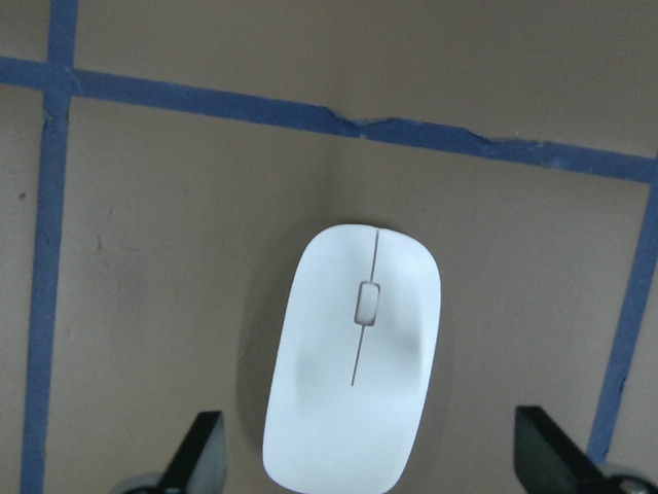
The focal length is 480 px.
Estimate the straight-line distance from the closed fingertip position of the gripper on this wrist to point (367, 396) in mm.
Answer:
16

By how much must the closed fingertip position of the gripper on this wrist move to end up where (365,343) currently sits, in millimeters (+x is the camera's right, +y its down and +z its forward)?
(1, -23, 13)

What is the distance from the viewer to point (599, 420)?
0.669 ft

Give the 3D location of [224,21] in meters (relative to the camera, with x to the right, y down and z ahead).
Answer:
(-0.040, -0.084, 0.178)

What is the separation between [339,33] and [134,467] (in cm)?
19.6

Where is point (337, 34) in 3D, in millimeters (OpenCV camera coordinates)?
(2, -80, 180)

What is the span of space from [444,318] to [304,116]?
0.10 m

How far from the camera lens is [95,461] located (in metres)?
0.20

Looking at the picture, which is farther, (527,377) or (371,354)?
(527,377)

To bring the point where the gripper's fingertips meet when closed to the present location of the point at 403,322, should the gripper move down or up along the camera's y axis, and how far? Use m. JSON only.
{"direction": "up", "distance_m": 0.030}

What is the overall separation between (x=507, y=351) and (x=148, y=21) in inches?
7.53

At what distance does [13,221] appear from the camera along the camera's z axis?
0.19 m

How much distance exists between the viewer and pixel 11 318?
19.3 centimetres

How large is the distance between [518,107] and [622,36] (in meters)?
0.05

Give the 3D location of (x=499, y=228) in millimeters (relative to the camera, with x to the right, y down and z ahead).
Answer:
(67, -7, 191)

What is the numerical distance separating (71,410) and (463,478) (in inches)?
6.63

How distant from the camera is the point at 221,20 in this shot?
17.8cm

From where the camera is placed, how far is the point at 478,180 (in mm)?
188

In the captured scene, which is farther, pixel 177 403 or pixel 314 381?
pixel 177 403

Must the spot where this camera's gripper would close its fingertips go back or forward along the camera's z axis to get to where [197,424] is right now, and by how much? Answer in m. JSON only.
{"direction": "back", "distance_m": 0.025}

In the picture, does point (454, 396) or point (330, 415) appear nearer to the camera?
point (330, 415)

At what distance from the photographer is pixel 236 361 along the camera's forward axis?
0.646 feet

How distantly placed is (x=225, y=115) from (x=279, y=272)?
0.210 ft

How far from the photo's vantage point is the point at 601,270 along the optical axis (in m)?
0.20

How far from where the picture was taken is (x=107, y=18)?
0.582 feet
